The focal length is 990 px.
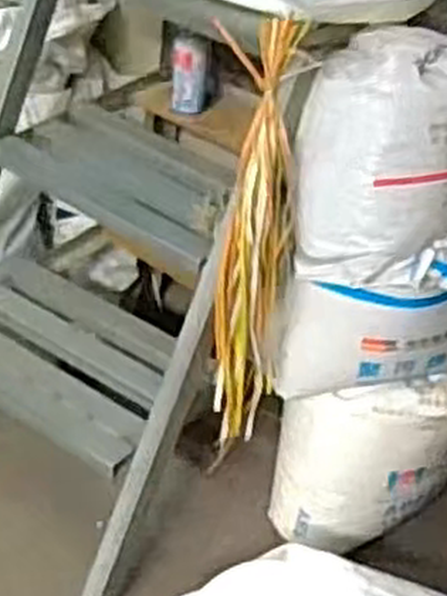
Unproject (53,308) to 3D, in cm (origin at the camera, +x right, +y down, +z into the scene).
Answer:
(-30.4, 1.8, 178.9)

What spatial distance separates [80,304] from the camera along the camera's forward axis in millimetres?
1802

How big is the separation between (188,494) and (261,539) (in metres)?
0.16

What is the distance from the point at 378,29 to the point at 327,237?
32.4cm

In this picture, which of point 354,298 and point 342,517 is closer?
point 354,298

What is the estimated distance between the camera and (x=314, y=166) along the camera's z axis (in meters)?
1.41

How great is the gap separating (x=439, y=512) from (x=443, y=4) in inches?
38.92

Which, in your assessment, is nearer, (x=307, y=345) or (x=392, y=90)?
(x=392, y=90)

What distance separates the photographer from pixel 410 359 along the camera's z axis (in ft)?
5.14

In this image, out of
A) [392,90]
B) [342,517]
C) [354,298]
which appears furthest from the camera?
[342,517]

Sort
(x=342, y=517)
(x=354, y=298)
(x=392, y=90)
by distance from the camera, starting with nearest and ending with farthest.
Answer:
(x=392, y=90)
(x=354, y=298)
(x=342, y=517)

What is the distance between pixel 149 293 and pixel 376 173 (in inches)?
33.49

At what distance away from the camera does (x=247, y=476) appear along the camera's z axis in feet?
5.94

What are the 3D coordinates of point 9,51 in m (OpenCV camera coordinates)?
(-0.353, -0.405, 1.616)

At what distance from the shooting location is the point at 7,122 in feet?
5.20

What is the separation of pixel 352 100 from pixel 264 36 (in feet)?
0.49

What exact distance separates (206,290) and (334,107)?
1.061ft

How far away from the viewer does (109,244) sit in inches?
80.56

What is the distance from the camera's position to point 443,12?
1597 mm

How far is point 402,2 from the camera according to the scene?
135.6 centimetres

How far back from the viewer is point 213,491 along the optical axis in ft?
5.93

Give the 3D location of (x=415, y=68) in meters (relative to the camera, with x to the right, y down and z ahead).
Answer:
(0.269, -0.321, 1.364)
